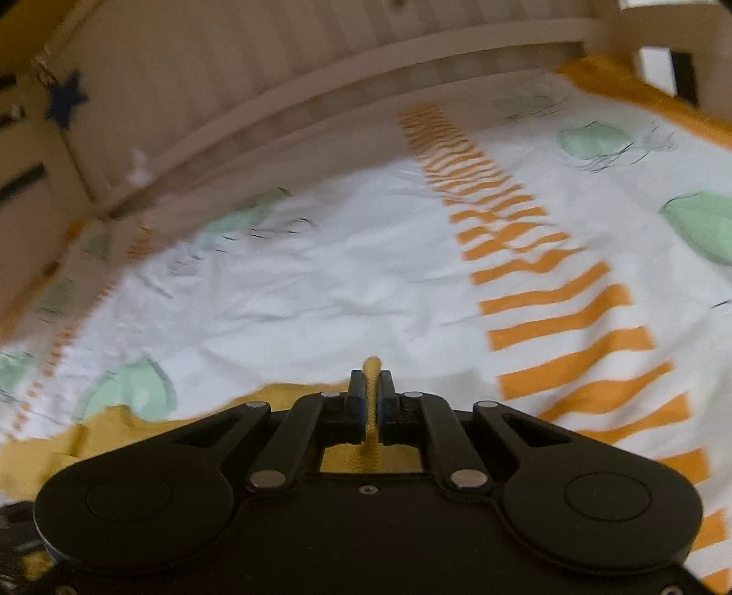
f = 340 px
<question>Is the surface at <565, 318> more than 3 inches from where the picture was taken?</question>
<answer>yes</answer>
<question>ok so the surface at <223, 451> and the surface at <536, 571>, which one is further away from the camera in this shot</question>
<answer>the surface at <223, 451></answer>
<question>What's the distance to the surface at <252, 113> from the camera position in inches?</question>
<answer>30.8 inches</answer>
